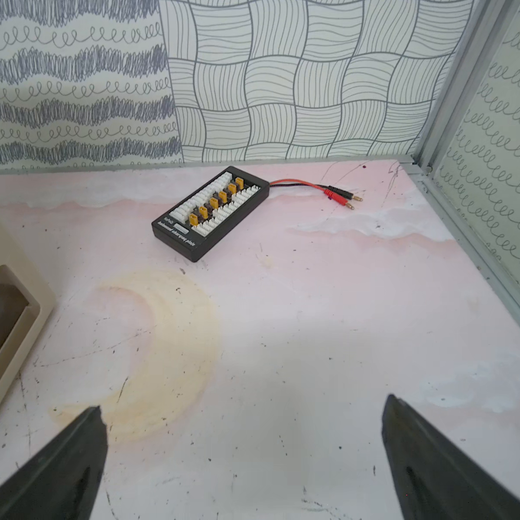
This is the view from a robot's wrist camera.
The black connector board at pixel <195, 224> is located 256mm from the end effector's fingertips.
